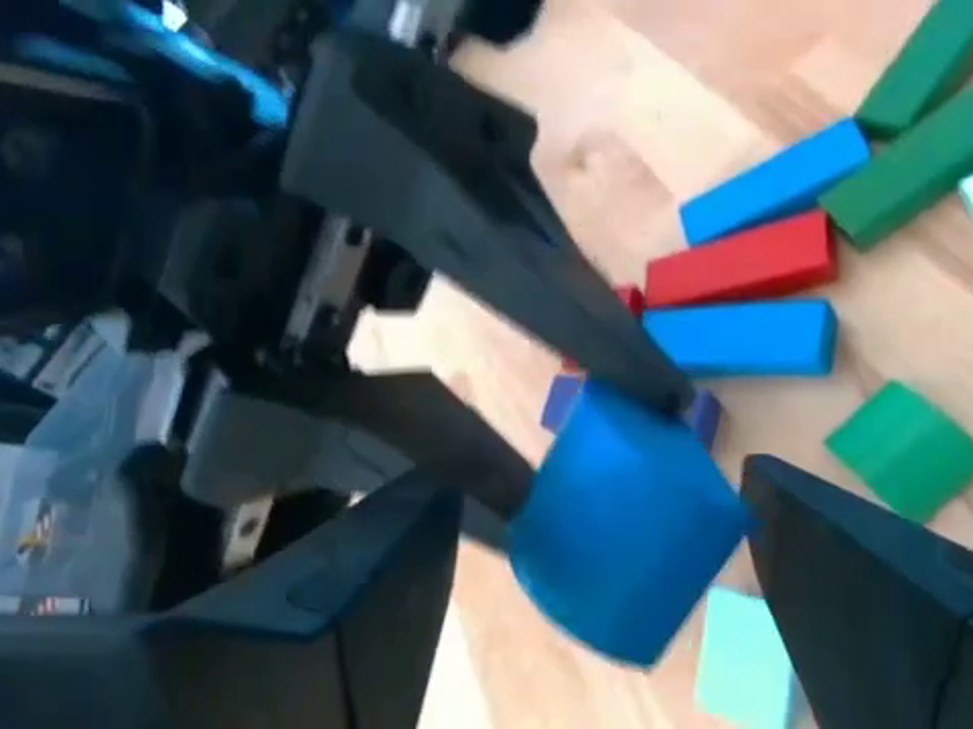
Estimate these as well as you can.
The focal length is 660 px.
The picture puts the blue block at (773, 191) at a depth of 26.3 cm.
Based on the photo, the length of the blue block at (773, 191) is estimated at 7.6 cm.
